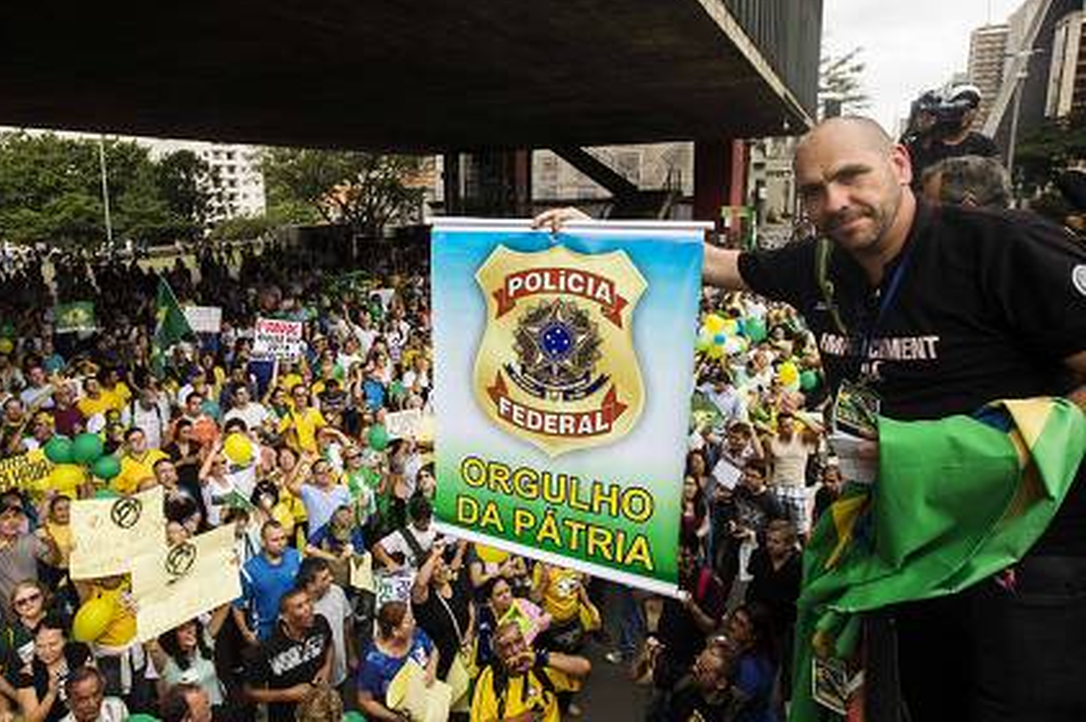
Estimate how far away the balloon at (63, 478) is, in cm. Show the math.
Opposite edges: (45, 481), (86, 481)
Real size ≈ 39.3 cm
Apparent size = 86 - 45 = 41 px
Focal length ≈ 740 px
Depth = focal length * real size / apparent size = 740 * 39.3 / 41 = 709.3 cm
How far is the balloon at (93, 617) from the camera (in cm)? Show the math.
Opposite edges: (92, 597), (92, 643)
Real size ≈ 31.0 cm
Apparent size = 643 - 597 = 46 px
Depth = focal length * real size / apparent size = 740 * 31.0 / 46 = 498.7 cm
